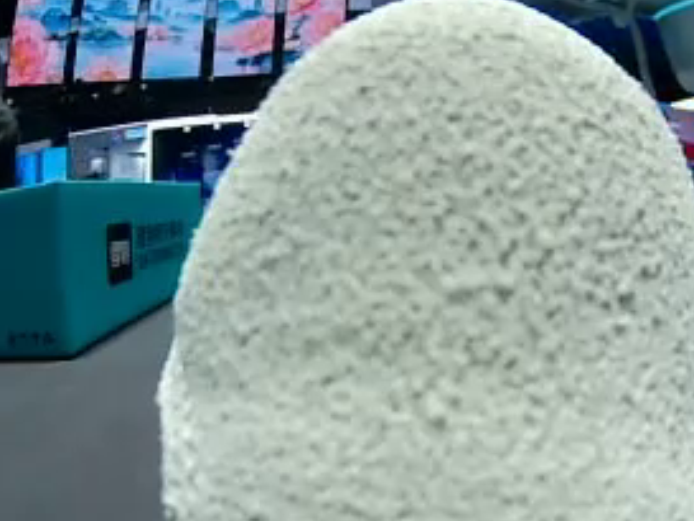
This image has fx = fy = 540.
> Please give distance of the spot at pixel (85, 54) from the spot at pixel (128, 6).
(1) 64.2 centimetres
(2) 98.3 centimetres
(1) 64.2 centimetres
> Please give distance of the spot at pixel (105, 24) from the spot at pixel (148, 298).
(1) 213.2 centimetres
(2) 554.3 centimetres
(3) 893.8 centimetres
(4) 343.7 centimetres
(2) 554.3 centimetres
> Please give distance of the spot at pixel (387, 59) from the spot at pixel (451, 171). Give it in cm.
1.5 centimetres.
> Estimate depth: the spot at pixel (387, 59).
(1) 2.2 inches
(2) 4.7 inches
(1) 2.2 inches
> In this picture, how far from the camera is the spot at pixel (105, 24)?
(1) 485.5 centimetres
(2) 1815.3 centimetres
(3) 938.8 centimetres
(1) 485.5 centimetres
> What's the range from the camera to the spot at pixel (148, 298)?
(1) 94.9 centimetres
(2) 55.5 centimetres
(2) 55.5 centimetres
